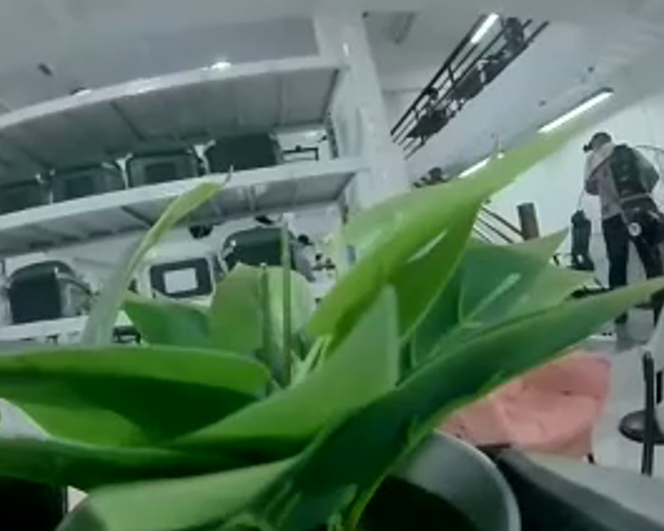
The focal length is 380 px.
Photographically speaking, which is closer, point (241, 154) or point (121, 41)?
point (241, 154)

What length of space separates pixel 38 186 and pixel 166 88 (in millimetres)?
682

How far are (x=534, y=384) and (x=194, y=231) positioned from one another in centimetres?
179.8

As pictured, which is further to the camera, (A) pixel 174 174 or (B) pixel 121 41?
(B) pixel 121 41

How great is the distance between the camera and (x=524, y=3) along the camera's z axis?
2271mm

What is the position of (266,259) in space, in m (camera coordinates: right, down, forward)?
(-0.244, -0.023, 1.410)

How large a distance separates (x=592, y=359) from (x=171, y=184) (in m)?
1.728

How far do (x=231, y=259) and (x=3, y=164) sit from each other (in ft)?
4.531

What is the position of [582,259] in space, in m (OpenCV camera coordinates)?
(3.256, -0.083, 4.590)

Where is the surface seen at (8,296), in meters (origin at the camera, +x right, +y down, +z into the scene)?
(-1.347, 0.133, 1.243)

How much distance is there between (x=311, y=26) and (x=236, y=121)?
3.418 ft

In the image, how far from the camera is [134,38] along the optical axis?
6.274 feet

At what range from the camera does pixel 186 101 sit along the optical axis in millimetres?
1432

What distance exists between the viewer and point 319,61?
4.514ft

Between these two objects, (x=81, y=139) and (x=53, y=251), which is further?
(x=53, y=251)

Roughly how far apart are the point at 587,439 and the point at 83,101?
2.391 meters

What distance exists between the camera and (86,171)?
129.7 cm

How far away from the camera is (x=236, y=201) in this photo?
1607 millimetres

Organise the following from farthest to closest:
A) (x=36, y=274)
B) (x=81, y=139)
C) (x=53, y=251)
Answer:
(x=53, y=251) → (x=81, y=139) → (x=36, y=274)

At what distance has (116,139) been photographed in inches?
62.91

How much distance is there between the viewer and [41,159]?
1554 mm

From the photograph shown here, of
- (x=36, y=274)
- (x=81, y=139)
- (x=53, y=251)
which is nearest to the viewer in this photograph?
(x=36, y=274)

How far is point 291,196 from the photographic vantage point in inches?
65.96
